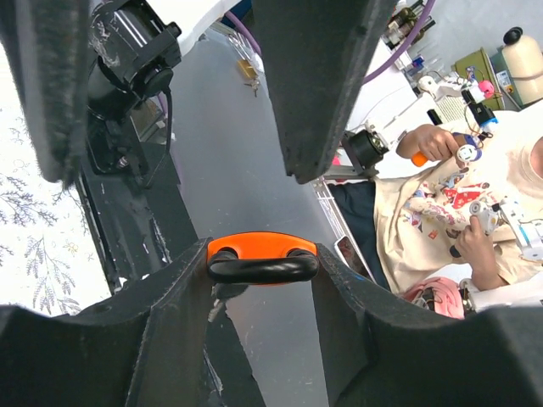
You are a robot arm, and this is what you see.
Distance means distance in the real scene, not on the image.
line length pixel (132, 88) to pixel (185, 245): 0.188 m
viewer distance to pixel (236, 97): 0.695 m
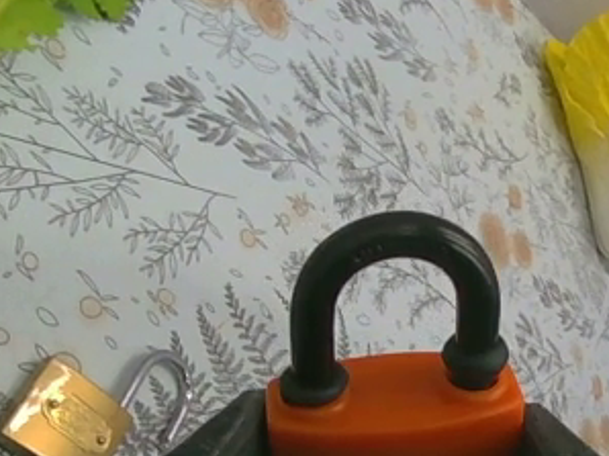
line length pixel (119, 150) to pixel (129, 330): 0.070 m
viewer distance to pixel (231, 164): 0.368 m
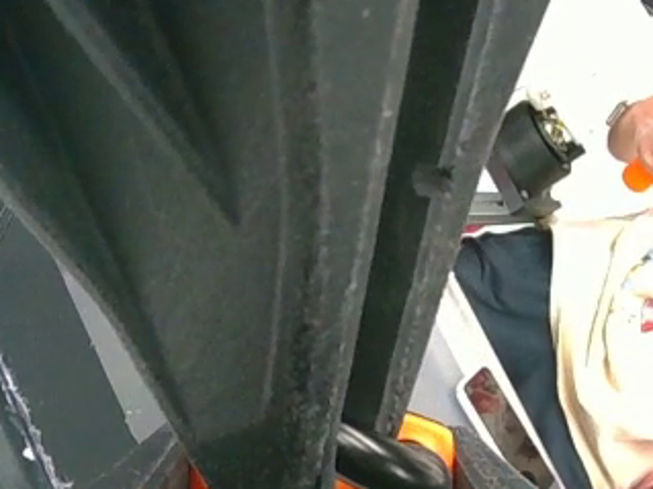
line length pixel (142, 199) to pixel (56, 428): 0.325 m
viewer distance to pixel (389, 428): 0.093 m
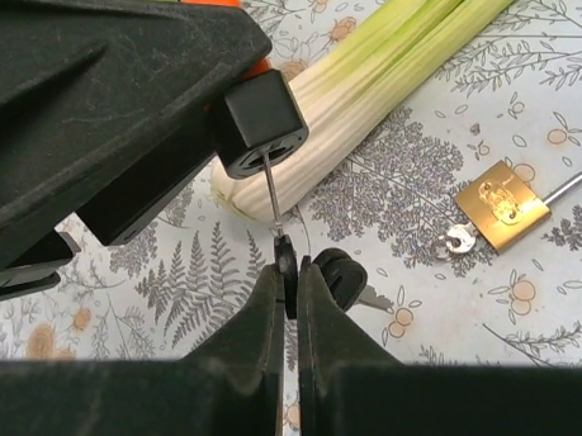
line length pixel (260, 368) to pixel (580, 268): 0.203 m
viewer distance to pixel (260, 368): 0.075 m
